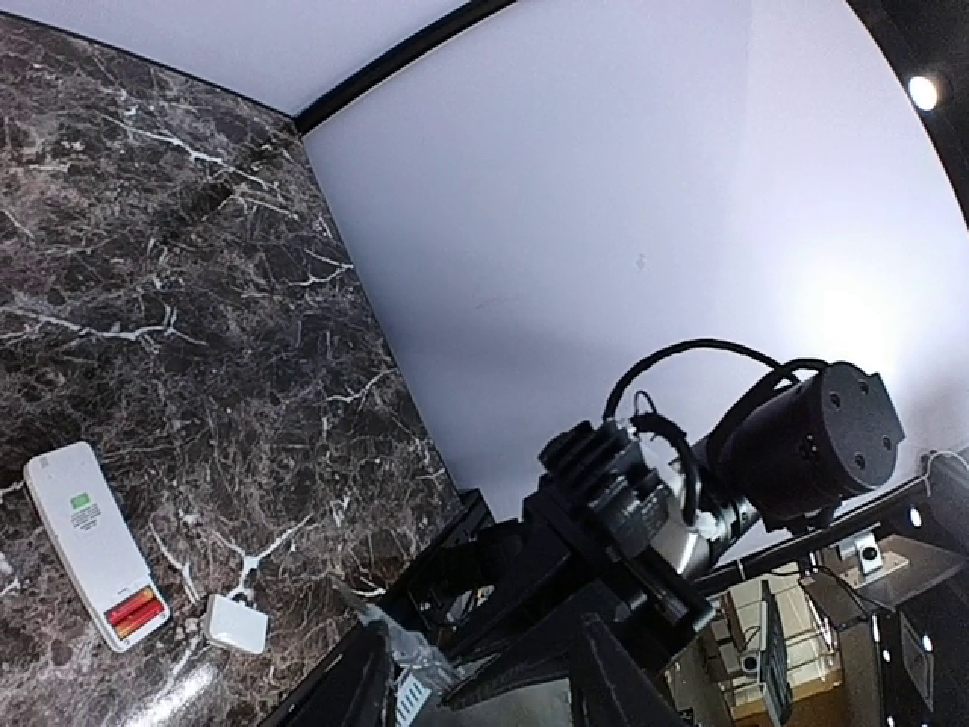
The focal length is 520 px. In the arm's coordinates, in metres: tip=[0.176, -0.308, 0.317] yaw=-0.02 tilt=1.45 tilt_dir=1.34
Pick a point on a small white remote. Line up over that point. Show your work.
Small white remote: pixel (102, 559)
Where the gripper would land: (30, 672)
Error right in the picture ≈ 0.010 m
Error up in the picture ≈ 0.089 m
Picture right, in the arm's axes = (cos(yaw), sin(yaw)) = (cos(-0.02), sin(-0.02)) = (1.000, -0.020)
Picture up, in the arm's axes = (-sin(yaw), cos(yaw)) = (0.020, 1.000)
Move = error right × picture right + error up × picture up = 0.010 × (1.000, -0.020) + 0.089 × (0.020, 1.000) = (0.012, 0.089) m
New position = tip + move = (0.176, -0.308) + (0.012, 0.089) = (0.188, -0.219) m
Length of the move = √(0.012² + 0.089²) = 0.090 m
Lined up before the move (within 0.02 m)? 0.090 ≥ 0.02, so no
